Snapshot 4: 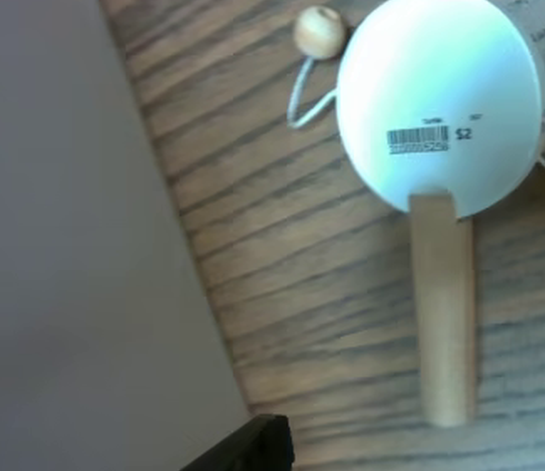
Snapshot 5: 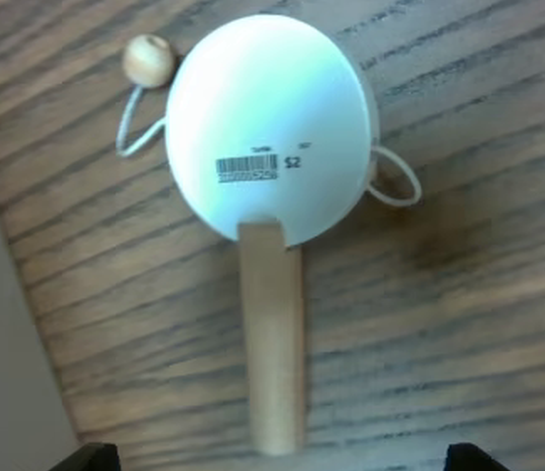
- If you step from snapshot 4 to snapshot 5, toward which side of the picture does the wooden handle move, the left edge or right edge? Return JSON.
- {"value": "left edge"}
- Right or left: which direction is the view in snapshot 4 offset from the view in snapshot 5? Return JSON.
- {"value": "left"}
